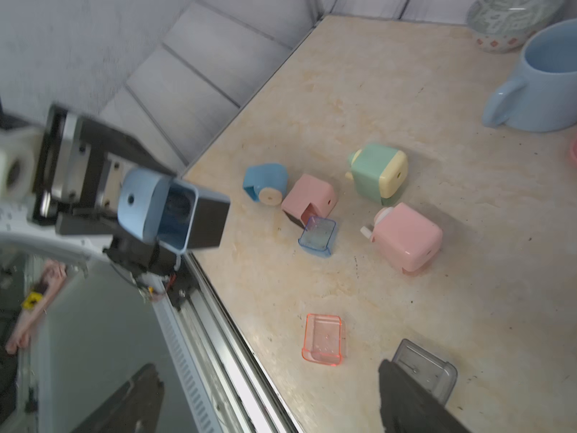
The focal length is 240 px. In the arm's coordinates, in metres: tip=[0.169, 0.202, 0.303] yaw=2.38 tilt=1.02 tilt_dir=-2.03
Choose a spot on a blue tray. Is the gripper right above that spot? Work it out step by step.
Blue tray: pixel (317, 232)
Going straight down, the gripper lands at: (364, 371)
Gap right in the image ≈ -0.048 m
Gap up in the image ≈ 0.204 m
Image right, in the arm's axes = (cos(yaw), sin(yaw)) = (cos(2.38), sin(2.38)) = (-0.724, 0.690)
Image up, in the arm's axes = (-sin(yaw), cos(yaw)) = (-0.690, -0.724)
Move = gap right × image right + gap up × image up = -0.048 × (-0.724, 0.690) + 0.204 × (-0.690, -0.724) = (-0.106, -0.181) m
Target = tip + move = (0.169, 0.202) + (-0.106, -0.181) = (0.063, 0.021) m
Length of the move = √((-0.106)² + (-0.181)²) = 0.210 m
Lined up (within 0.02 m)? 0.210 ≥ 0.02, so no
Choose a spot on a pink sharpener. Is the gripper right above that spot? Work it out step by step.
Pink sharpener: pixel (309, 196)
Going straight down, the gripper lands at: (364, 371)
Gap right in the image ≈ -0.043 m
Gap up in the image ≈ 0.242 m
Image right, in the arm's axes = (cos(yaw), sin(yaw)) = (cos(2.38), sin(2.38)) = (-0.724, 0.690)
Image up, in the arm's axes = (-sin(yaw), cos(yaw)) = (-0.690, -0.724)
Move = gap right × image right + gap up × image up = -0.043 × (-0.724, 0.690) + 0.242 × (-0.690, -0.724) = (-0.136, -0.205) m
Target = tip + move = (0.169, 0.202) + (-0.136, -0.205) = (0.033, -0.003) m
Length of the move = √((-0.136)² + (-0.205)²) = 0.246 m
Lined up (within 0.02 m)? 0.246 ≥ 0.02, so no
